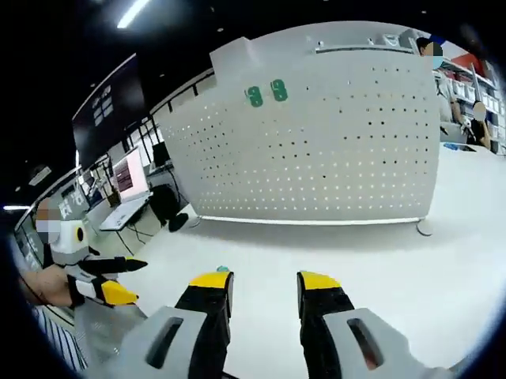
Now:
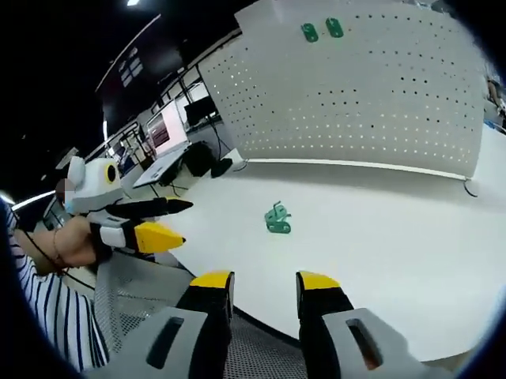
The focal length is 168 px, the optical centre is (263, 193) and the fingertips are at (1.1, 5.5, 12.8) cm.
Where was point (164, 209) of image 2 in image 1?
[124, 267]
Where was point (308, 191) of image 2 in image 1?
[256, 252]
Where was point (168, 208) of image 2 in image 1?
[127, 267]
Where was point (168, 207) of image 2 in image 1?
[127, 265]
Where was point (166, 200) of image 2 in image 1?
[125, 259]
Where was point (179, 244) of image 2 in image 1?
[134, 300]
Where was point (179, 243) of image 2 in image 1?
[134, 299]
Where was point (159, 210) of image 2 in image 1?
[120, 268]
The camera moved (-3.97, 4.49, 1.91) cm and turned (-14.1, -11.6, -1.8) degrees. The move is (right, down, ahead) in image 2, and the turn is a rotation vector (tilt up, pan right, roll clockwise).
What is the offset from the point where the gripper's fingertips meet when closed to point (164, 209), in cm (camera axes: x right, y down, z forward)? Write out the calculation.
Same point in image 1: (124, 267)
Lens distortion: too large to triangulate
Estimated depth ≈ 23.6 cm
Right of the camera ≈ -15.9 cm
Down from the camera ≈ 2.5 cm
Offset = (right, down, depth) - fingertips = (-15.9, 2.5, 23.6) - (1.1, 5.5, 12.8) = (-17.0, -3.0, 10.8) cm
Between the fingers? no
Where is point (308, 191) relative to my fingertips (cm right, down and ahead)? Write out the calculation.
Same point in image 1: (256, 252)
Lens distortion: too large to triangulate
Estimated depth ≈ 34.8 cm
Right of the camera ≈ 9.7 cm
Down from the camera ≈ -0.5 cm
Offset = (right, down, depth) - fingertips = (9.7, -0.5, 34.8) - (1.1, 5.5, 12.8) = (8.6, -6.0, 22.0) cm
Between the fingers? no
